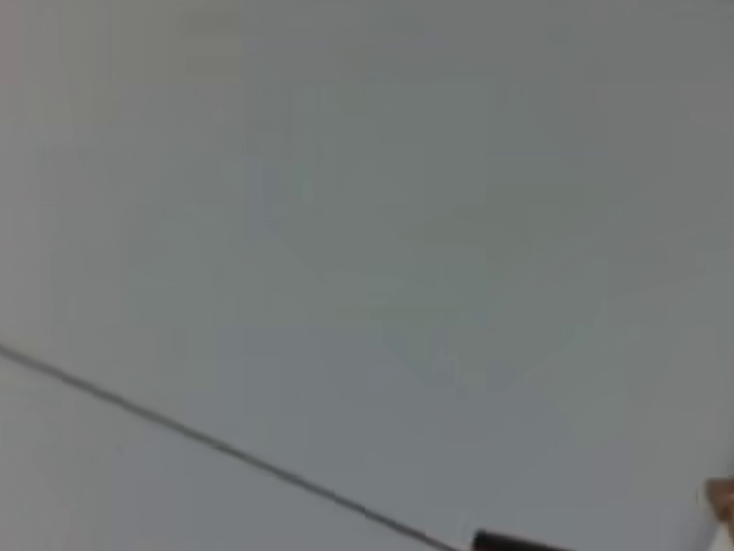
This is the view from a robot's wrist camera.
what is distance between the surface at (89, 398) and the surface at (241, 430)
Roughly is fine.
92 mm.
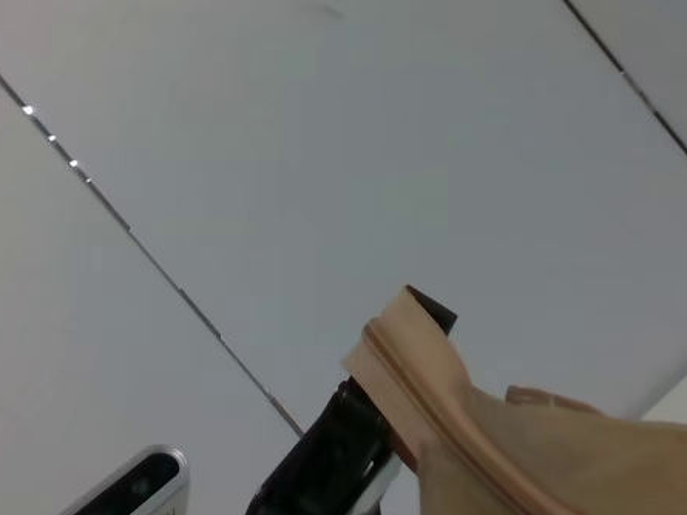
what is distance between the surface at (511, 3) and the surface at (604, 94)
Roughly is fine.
109 mm.
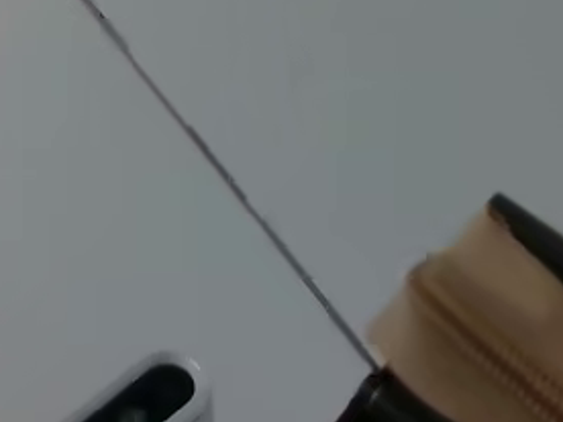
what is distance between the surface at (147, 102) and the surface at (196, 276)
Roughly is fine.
102 mm.
